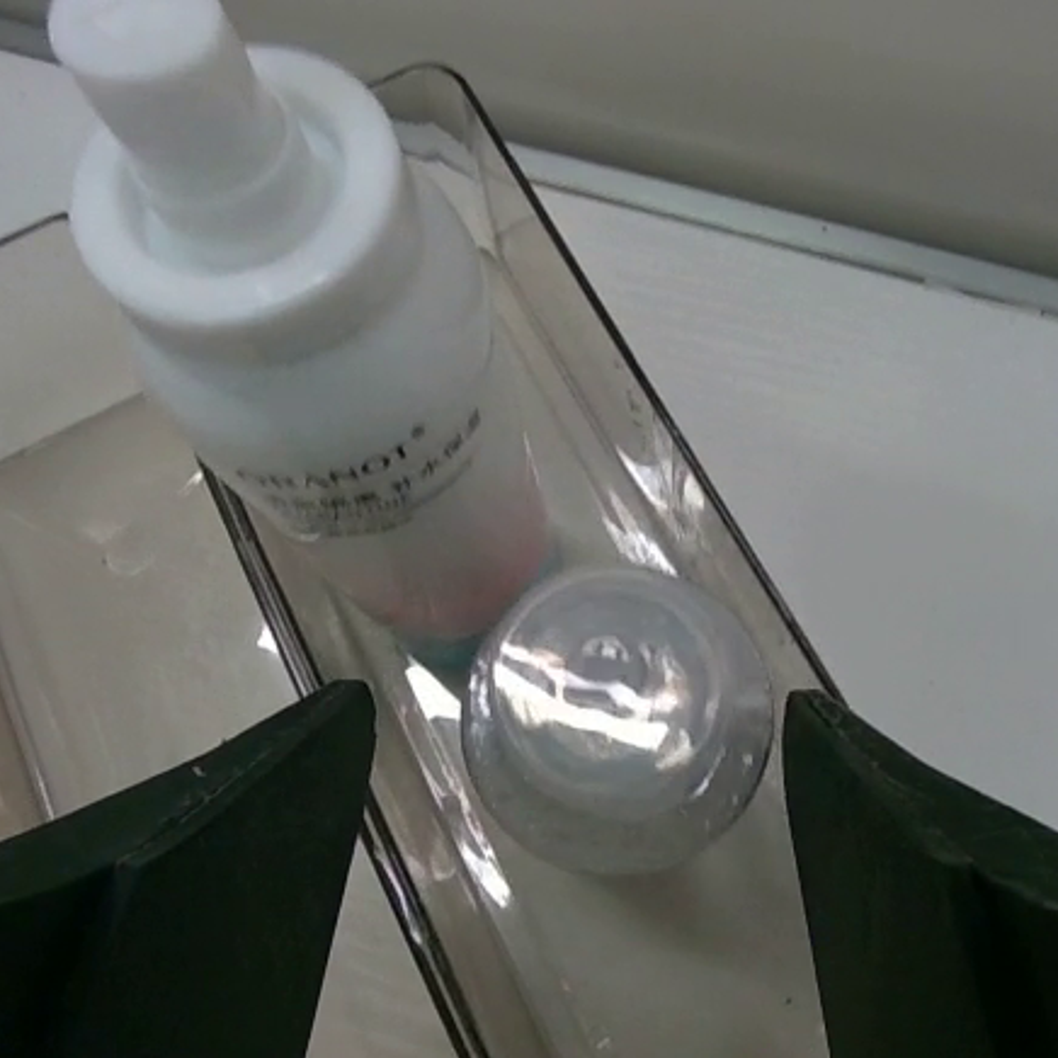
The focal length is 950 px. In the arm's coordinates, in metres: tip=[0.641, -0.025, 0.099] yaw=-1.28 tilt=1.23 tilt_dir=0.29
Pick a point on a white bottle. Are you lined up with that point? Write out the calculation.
White bottle: pixel (294, 277)
Spot straight below the gripper: (572, 705)
Error right in the picture ≈ -0.025 m
Error up in the picture ≈ 0.023 m
Picture right, in the arm's axes = (cos(yaw), sin(yaw)) = (cos(-1.28), sin(-1.28)) = (0.287, -0.958)
Picture up, in the arm's axes = (-sin(yaw), cos(yaw)) = (0.958, 0.287)
Move = error right · picture right + error up · picture up = -0.025 · (0.287, -0.958) + 0.023 · (0.958, 0.287) = (0.015, 0.031) m
New position = tip + move = (0.641, -0.025) + (0.015, 0.031) = (0.656, 0.006) m
Distance to move = √(0.015² + 0.031²) = 0.034 m
Lined up (within 0.02 m)? 0.034 ≥ 0.02, so no
